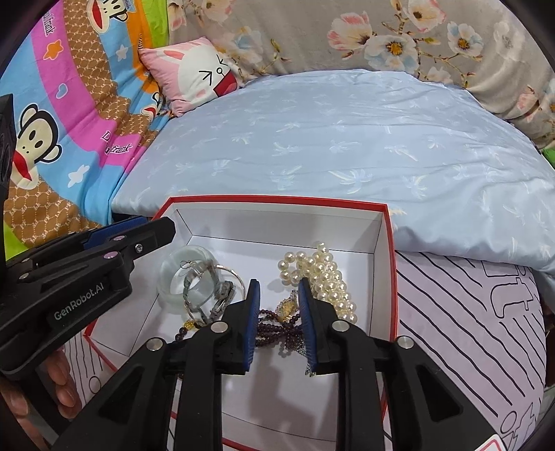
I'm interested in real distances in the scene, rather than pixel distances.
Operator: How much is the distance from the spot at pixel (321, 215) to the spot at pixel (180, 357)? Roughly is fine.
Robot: 6 inches
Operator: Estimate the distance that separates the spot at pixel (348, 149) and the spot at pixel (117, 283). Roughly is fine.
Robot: 12 inches
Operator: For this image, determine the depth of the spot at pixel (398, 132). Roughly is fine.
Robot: 12 inches
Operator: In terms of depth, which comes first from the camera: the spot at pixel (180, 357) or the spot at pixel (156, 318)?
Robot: The spot at pixel (180, 357)
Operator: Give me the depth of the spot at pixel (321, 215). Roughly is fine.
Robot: 7 inches
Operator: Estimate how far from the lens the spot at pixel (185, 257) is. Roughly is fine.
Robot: 9 inches
